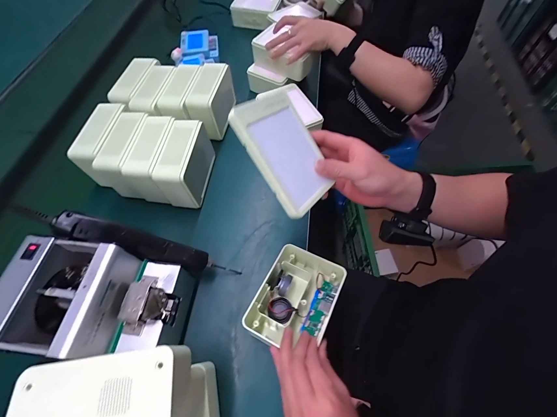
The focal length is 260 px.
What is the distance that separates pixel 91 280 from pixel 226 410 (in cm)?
24.5

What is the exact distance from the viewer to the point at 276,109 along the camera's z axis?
0.307 metres

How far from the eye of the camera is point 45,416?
0.712ft

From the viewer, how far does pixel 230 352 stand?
15.24 inches

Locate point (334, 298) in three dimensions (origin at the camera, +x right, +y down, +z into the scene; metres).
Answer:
(0.082, 0.133, 0.381)

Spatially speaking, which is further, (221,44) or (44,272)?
(221,44)

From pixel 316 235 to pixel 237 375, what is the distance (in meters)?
0.883

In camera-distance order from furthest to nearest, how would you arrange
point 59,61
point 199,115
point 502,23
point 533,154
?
1. point 502,23
2. point 533,154
3. point 59,61
4. point 199,115

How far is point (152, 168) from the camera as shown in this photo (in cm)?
42.5

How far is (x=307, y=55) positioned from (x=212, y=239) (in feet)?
1.424

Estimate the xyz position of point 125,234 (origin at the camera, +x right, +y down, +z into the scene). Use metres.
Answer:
(-0.210, 0.036, 0.356)

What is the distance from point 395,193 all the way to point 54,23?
3.465 ft

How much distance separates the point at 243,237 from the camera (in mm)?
473

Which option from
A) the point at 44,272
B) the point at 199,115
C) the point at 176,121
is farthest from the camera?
the point at 199,115

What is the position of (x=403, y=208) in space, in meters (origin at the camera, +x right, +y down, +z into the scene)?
(0.177, -0.001, 0.365)

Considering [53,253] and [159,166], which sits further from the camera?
[159,166]

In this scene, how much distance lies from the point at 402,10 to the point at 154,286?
782mm

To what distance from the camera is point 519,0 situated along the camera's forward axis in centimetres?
158.8

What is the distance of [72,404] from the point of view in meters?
0.221

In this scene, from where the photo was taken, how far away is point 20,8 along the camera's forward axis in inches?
28.25

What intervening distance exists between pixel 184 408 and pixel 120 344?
129 millimetres

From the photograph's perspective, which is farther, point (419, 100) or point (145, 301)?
point (419, 100)

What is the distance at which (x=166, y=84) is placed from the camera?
52.8 cm
